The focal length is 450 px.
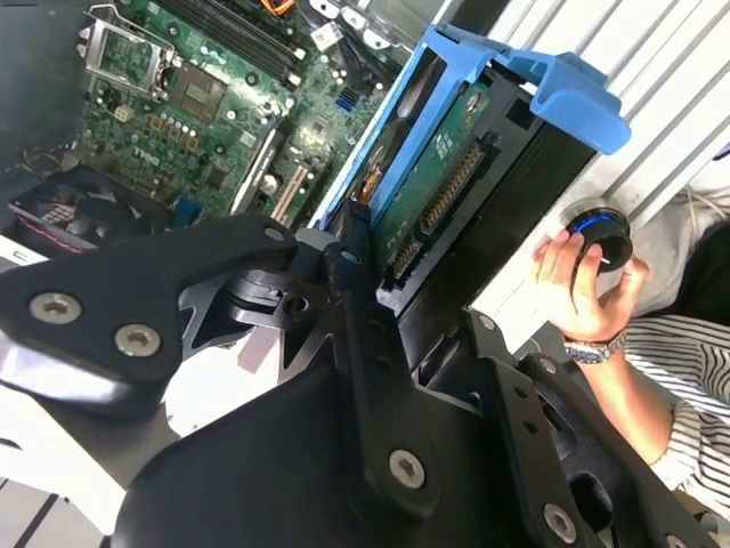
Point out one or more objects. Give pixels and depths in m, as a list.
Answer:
- motherboard [216, 104]: 0.416 m

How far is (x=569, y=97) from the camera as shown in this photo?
0.310 ft

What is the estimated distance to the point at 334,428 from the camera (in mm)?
72

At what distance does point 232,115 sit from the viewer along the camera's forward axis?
0.418 meters

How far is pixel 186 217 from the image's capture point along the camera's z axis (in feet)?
1.495

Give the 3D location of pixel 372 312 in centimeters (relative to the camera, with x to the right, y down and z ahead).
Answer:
(0.2, 0.8, 9.5)

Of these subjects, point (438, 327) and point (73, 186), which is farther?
point (73, 186)

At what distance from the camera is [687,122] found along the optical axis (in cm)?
42.0

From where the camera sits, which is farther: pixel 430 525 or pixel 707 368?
pixel 707 368

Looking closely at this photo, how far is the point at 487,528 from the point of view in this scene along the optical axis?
0.067m

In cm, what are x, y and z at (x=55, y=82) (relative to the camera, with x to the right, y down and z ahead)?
(-25.6, -15.7, 37.2)

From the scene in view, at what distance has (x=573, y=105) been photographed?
0.313 feet

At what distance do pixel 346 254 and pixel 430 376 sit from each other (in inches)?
1.57

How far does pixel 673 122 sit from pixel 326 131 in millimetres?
326

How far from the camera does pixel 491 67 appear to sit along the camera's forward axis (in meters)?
0.124

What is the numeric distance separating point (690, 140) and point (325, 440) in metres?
0.503

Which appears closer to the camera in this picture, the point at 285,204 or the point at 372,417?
the point at 372,417
